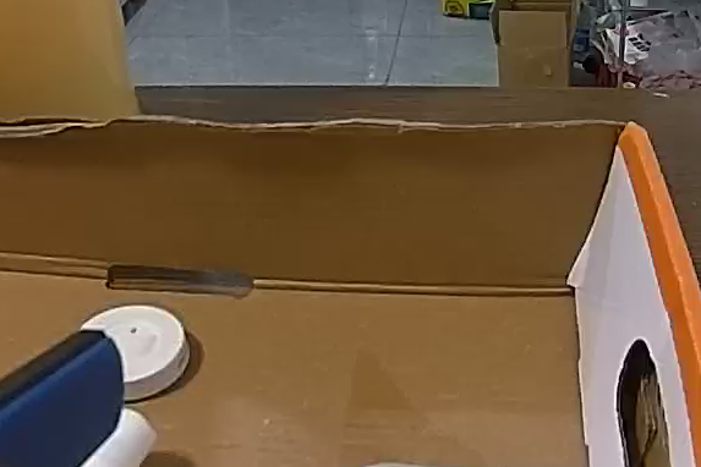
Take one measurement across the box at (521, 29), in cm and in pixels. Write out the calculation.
Real size ≈ 18.1 cm
Edge pixels: (493, 29), (574, 29)
Size in the image = 574 − 493 = 81 px
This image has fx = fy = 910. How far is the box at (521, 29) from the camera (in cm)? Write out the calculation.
Distance from the camera = focal length × real size / size in the image = 910 × 18.1 / 81 = 203.3 cm
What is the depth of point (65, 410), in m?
0.11
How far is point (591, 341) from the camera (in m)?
0.28
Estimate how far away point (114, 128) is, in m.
0.31
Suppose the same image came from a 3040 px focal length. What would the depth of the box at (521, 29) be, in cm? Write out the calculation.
Distance from the camera = focal length × real size / size in the image = 3040 × 18.1 / 81 = 679.3 cm
